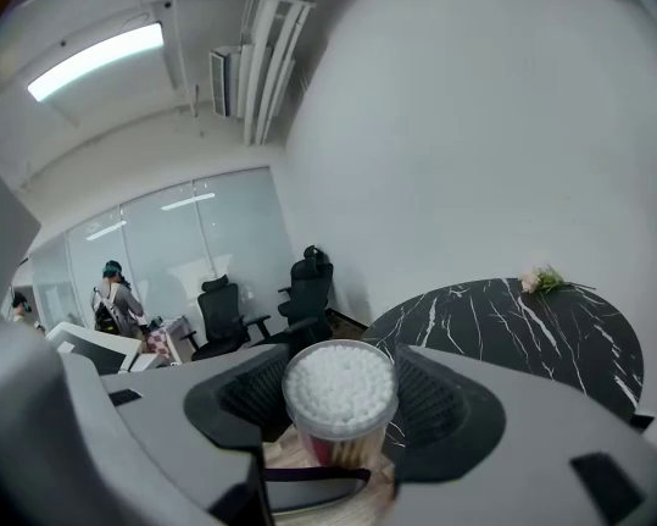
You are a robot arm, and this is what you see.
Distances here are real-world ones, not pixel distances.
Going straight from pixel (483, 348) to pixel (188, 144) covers 11.9 feet.
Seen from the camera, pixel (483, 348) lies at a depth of 1.2 feet.
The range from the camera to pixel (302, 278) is 5.7 feet.
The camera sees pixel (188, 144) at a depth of 6.9 feet.
